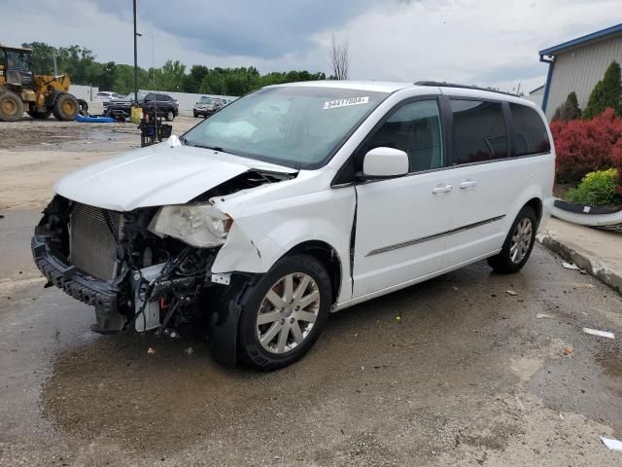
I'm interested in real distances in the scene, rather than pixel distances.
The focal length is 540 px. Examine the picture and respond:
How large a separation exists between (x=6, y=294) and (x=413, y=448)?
3670 mm

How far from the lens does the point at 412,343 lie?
13.3 feet

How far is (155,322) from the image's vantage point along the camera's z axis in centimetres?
308

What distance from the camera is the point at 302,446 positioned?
2.78m

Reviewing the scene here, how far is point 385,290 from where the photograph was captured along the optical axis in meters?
4.09

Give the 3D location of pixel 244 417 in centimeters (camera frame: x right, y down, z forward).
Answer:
(-37, 103, 299)

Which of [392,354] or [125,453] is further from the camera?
[392,354]

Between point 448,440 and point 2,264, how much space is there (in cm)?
459

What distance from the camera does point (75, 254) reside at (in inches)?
143

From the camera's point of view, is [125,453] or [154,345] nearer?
[125,453]

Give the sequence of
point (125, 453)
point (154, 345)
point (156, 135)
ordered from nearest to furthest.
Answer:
1. point (125, 453)
2. point (154, 345)
3. point (156, 135)

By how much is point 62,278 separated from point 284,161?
62.2 inches

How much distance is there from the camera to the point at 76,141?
19266 mm

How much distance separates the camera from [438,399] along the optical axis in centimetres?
331

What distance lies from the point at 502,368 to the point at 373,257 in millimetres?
1195

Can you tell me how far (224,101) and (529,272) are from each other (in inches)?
1717

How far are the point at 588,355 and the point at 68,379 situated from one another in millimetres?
3697

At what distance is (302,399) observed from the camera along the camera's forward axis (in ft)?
10.5

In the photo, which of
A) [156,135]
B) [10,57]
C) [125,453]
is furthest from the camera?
[10,57]

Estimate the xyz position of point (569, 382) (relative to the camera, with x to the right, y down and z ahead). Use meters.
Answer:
(1.75, 1.01, 3.64)

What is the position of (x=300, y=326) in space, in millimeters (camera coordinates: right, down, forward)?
(-68, 615, 3553)

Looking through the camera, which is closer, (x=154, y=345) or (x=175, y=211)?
(x=175, y=211)

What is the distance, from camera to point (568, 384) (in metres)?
3.62
